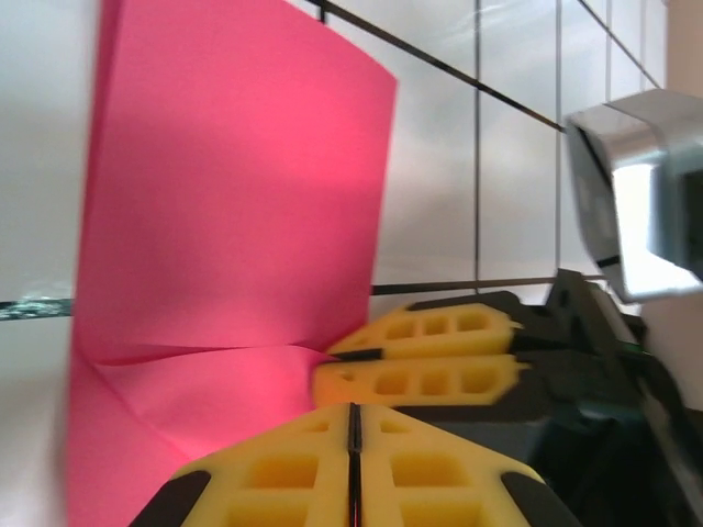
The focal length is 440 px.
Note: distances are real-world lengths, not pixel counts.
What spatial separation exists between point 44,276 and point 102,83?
0.156ft

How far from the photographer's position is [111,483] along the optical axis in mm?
106

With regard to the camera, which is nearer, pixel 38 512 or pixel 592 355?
pixel 38 512

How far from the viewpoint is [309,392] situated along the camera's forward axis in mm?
145

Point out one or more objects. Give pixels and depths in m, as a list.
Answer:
- paper (232, 210): 0.127 m

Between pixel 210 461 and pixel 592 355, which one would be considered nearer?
pixel 210 461

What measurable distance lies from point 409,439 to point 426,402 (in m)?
0.041

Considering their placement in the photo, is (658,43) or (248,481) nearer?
(248,481)

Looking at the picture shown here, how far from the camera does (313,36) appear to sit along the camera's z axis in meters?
0.146

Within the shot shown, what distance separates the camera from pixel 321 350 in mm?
150

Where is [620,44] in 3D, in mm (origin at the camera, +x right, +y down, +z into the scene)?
(236, -194, 375)

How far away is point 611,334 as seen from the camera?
12.6cm

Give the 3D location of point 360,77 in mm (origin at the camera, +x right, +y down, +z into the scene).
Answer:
(4, -70, 161)

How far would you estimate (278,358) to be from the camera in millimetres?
138

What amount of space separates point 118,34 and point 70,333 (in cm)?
7.3

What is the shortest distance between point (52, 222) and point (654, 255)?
0.433 ft

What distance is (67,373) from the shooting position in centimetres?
9.9

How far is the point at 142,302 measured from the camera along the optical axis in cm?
11.0
